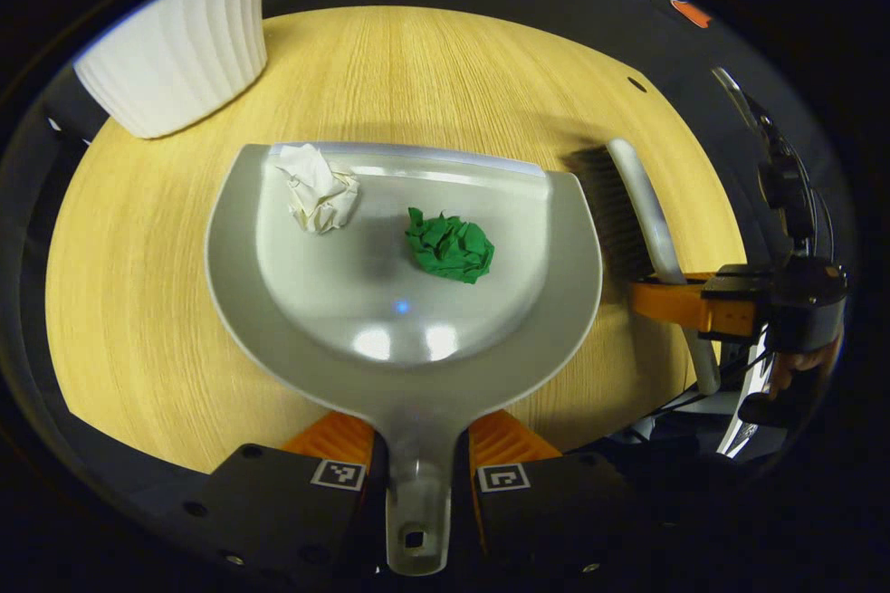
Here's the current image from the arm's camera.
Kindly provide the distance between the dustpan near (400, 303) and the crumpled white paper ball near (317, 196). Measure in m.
~0.079 metres

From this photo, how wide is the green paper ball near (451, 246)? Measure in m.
Best guess: 0.049 metres.

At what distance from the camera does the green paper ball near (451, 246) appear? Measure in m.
0.148 metres, roughly.

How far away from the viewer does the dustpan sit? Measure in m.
0.151 metres or so.

